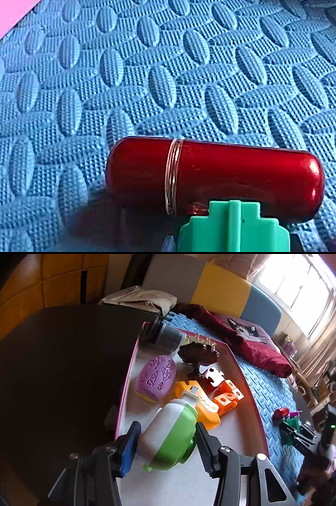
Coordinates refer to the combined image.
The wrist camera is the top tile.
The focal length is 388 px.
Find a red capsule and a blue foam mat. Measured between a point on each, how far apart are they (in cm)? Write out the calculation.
Red capsule: at (214, 174), depth ≈ 12.1 cm
Blue foam mat: at (170, 55), depth ≈ 19.8 cm
Offset in the image plane ≈ 6.1 cm
Depth offset = 19.8 − 12.1 = 7.7 cm
Distance = √(offset in the image plane² + depth offset²) = √(6.1² + 7.7²) = 9.8 cm
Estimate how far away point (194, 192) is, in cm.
12.1
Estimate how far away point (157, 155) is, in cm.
12.3
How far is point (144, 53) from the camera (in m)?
0.199
